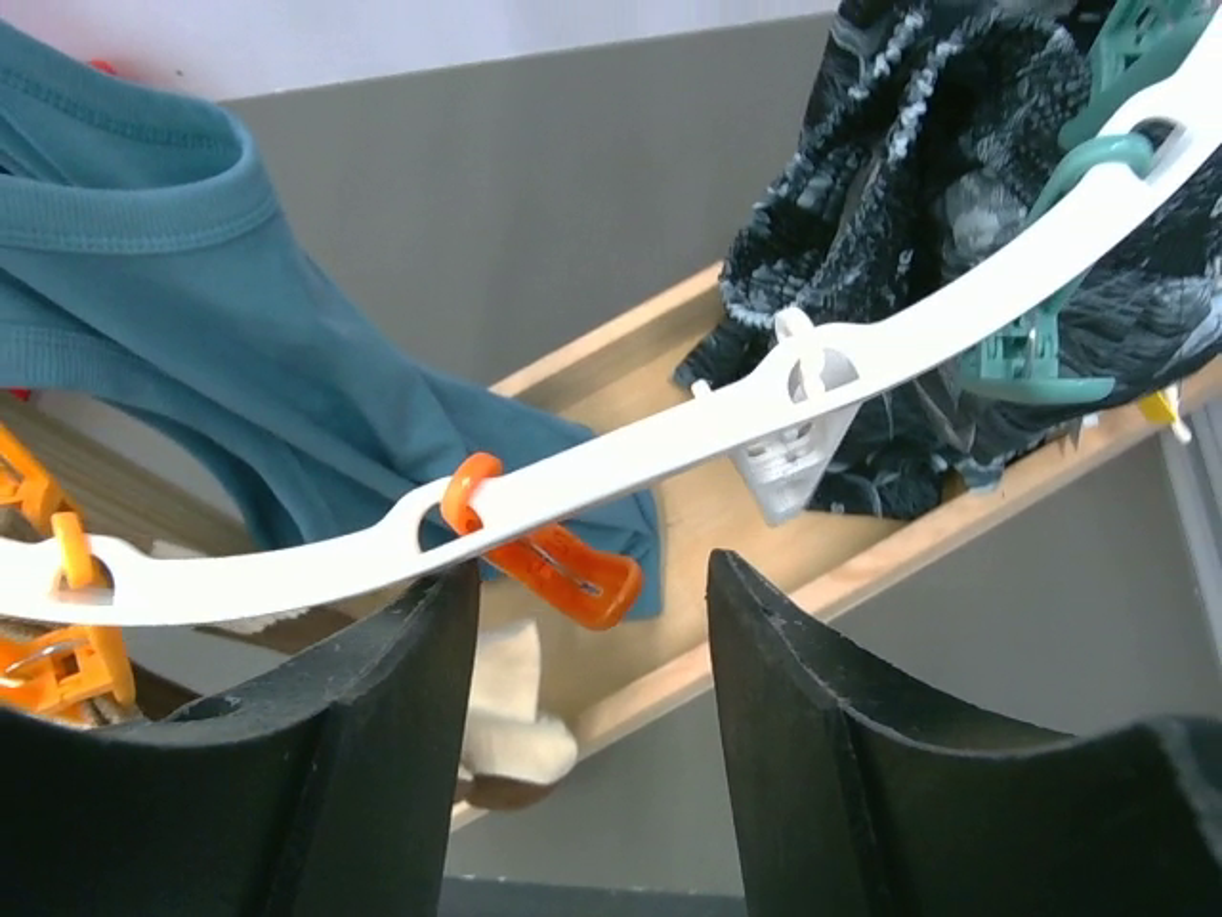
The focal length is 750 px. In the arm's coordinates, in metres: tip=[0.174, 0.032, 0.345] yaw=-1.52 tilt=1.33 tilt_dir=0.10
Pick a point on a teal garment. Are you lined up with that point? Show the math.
Teal garment: pixel (107, 234)
Spot straight below the gripper: (592, 566)
Gap right in the picture ≈ -0.137 m
Gap up in the picture ≈ 0.102 m
Picture right, in the arm's axes = (cos(yaw), sin(yaw)) = (cos(-1.52), sin(-1.52)) = (0.051, -0.999)
Picture up, in the arm's axes = (-sin(yaw), cos(yaw)) = (0.999, 0.051)
Move = gap right × picture right + gap up × picture up = -0.137 × (0.051, -0.999) + 0.102 × (0.999, 0.051) = (0.095, 0.142) m
Target = tip + move = (0.174, 0.032) + (0.095, 0.142) = (0.269, 0.174) m
Distance to move = √(0.095² + 0.142²) = 0.171 m
Lined up (within 0.02 m)? 0.171 ≥ 0.02, so no
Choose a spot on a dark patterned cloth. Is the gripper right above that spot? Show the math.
Dark patterned cloth: pixel (936, 86)
Spot straight below the gripper: (592, 566)
Gap right in the picture ≈ 0.093 m
Gap up in the picture ≈ 0.136 m
Picture right, in the arm's axes = (cos(yaw), sin(yaw)) = (cos(-1.52), sin(-1.52)) = (0.051, -0.999)
Picture up, in the arm's axes = (-sin(yaw), cos(yaw)) = (0.999, 0.051)
Move = gap right × picture right + gap up × picture up = 0.093 × (0.051, -0.999) + 0.136 × (0.999, 0.051) = (0.141, -0.086) m
Target = tip + move = (0.174, 0.032) + (0.141, -0.086) = (0.315, -0.054) m
Distance to move = √(0.141² + (-0.086)²) = 0.165 m
Lined up (within 0.02 m)? 0.165 ≥ 0.02, so no
